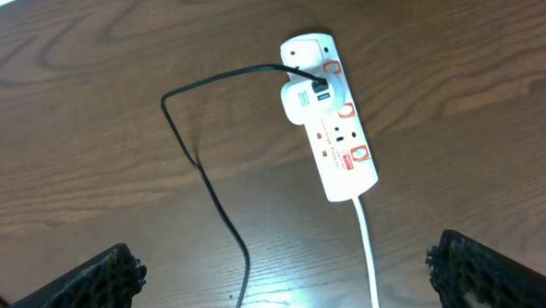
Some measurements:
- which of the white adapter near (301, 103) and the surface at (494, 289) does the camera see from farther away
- The white adapter near (301, 103).
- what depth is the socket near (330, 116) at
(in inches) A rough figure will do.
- The camera is 14 in from the socket near (330, 116).
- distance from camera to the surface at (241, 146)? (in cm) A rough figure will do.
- It's 40 cm away.
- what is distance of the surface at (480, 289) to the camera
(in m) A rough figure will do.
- The depth is 0.07 m.
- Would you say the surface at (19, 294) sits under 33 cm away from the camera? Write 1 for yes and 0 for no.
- 0
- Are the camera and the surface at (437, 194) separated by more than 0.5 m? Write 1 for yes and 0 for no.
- 0
